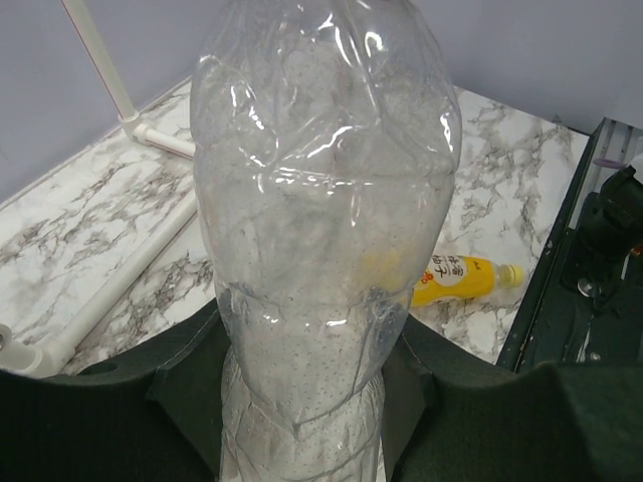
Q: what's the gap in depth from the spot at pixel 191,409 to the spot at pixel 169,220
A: approximately 18.5 inches
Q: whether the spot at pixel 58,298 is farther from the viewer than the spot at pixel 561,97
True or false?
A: false
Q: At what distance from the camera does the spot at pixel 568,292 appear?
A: approximately 20.8 inches
